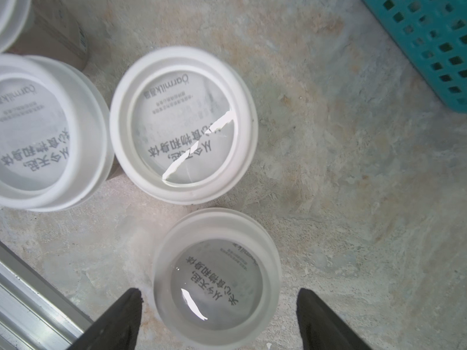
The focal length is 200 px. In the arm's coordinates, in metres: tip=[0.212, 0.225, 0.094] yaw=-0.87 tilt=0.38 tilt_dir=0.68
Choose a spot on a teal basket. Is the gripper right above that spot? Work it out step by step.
Teal basket: pixel (450, 35)
Spot straight below the gripper: (220, 280)
Gap right in the image ≈ 0.147 m
Gap up in the image ≈ 0.136 m
Image right, in the arm's axes = (cos(yaw), sin(yaw)) = (cos(-0.87), sin(-0.87)) = (0.645, -0.764)
Image up, in the arm's axes = (-sin(yaw), cos(yaw)) = (0.764, 0.645)
Move = gap right × image right + gap up × image up = 0.147 × (0.645, -0.764) + 0.136 × (0.764, 0.645) = (0.199, -0.025) m
Goal = tip + move = (0.212, 0.225) + (0.199, -0.025) = (0.411, 0.200) m
Distance to move = √(0.199² + (-0.025)²) = 0.201 m
Lined up (within 0.02 m)? 0.201 ≥ 0.02, so no
